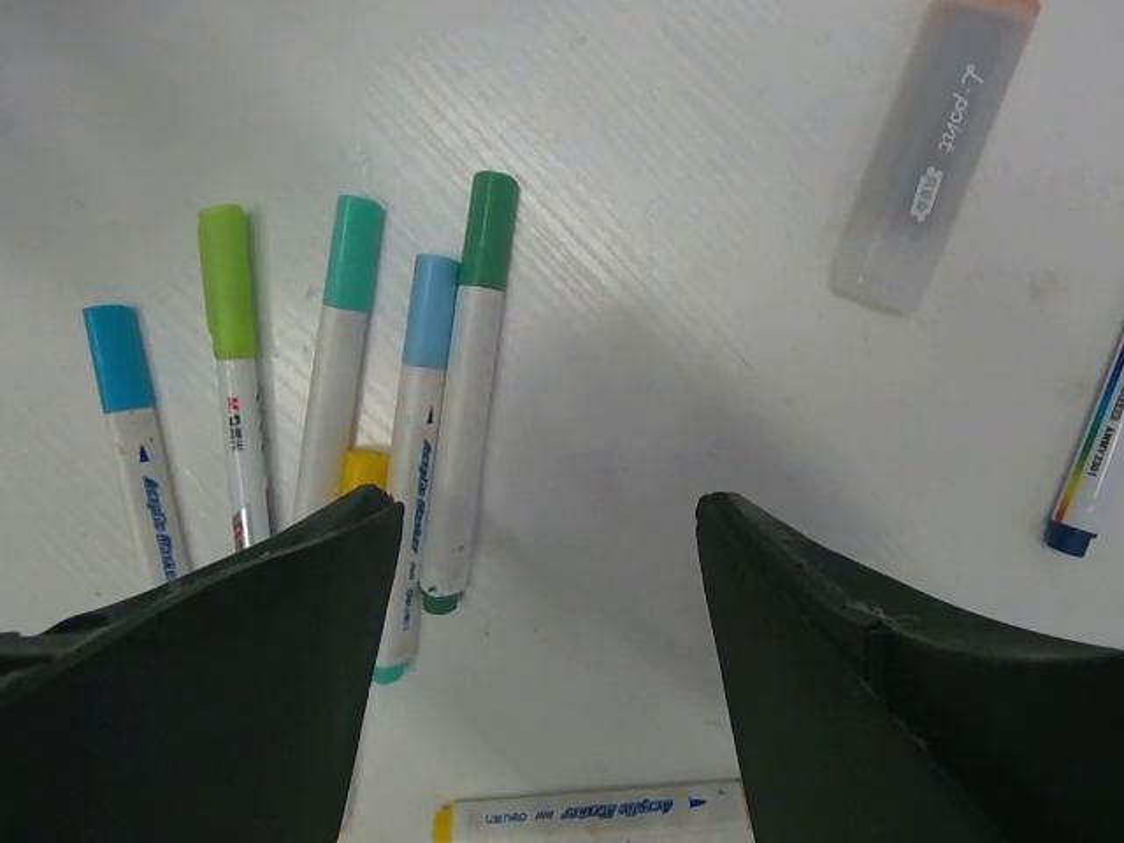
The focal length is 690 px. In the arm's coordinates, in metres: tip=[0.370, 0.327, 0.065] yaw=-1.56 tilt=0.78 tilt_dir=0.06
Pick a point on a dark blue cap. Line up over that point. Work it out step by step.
Dark blue cap: pixel (1066, 540)
Spot straight below the gripper: (557, 466)
Gap right in the image ≈ 0.141 m
Gap up in the image ≈ -0.019 m
Image right, in the arm's axes = (cos(yaw), sin(yaw)) = (cos(-1.56), sin(-1.56)) = (0.011, -1.000)
Image up, in the arm's axes = (-sin(yaw), cos(yaw)) = (1.000, 0.011)
Move = gap right · image right + gap up · image up = 0.141 · (0.011, -1.000) + (-0.019) · (1.000, 0.011) = (-0.017, -0.141) m
New position = tip + move = (0.370, 0.327) + (-0.017, -0.141) = (0.353, 0.186) m
Length of the move = √((-0.017)² + (-0.141)²) = 0.142 m
Already lined up (within 0.02 m)? 0.142 ≥ 0.02, so no
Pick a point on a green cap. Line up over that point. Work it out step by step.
Green cap: pixel (489, 232)
Spot straight below the gripper: (557, 466)
Gap right in the image ≈ -0.017 m
Gap up in the image ≈ 0.064 m
Image right, in the arm's axes = (cos(yaw), sin(yaw)) = (cos(-1.56), sin(-1.56)) = (0.011, -1.000)
Image up, in the arm's axes = (-sin(yaw), cos(yaw)) = (1.000, 0.011)
Move = gap right · image right + gap up · image up = -0.017 · (0.011, -1.000) + 0.064 · (1.000, 0.011) = (0.064, 0.018) m
New position = tip + move = (0.370, 0.327) + (0.064, 0.018) = (0.434, 0.345) m
Length of the move = √(0.064² + 0.018²) = 0.066 m
Already lined up (within 0.02 m)? 0.066 ≥ 0.02, so no
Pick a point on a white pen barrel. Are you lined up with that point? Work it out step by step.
White pen barrel: pixel (134, 429)
Spot straight below the gripper: (557, 466)
Gap right in the image ≈ -0.121 m
Gap up in the image ≈ 0.010 m
Image right, in the arm's axes = (cos(yaw), sin(yaw)) = (cos(-1.56), sin(-1.56)) = (0.011, -1.000)
Image up, in the arm's axes = (-sin(yaw), cos(yaw)) = (1.000, 0.011)
Move = gap right · image right + gap up · image up = -0.121 · (0.011, -1.000) + 0.010 · (1.000, 0.011) = (0.009, 0.121) m
New position = tip + move = (0.370, 0.327) + (0.009, 0.121) = (0.379, 0.448) m
Length of the move = √(0.009² + 0.121²) = 0.121 m
Lined up (within 0.02 m)? 0.121 ≥ 0.02, so no
